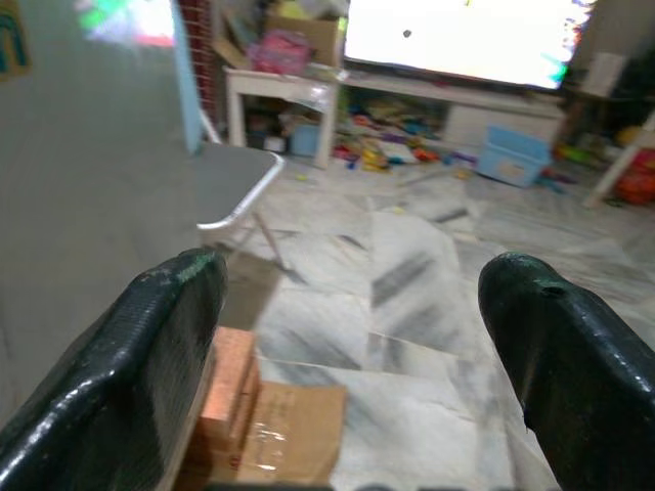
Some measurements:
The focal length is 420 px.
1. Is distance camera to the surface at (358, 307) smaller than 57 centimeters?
No
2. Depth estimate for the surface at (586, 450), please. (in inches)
Approximately 2.6 inches
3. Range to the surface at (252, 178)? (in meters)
Approximately 0.947 meters
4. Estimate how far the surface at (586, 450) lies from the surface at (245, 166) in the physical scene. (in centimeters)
Approximately 98.0 centimeters
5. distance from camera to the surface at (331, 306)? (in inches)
Approximately 47.4 inches
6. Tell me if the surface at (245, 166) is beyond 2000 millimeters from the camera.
No
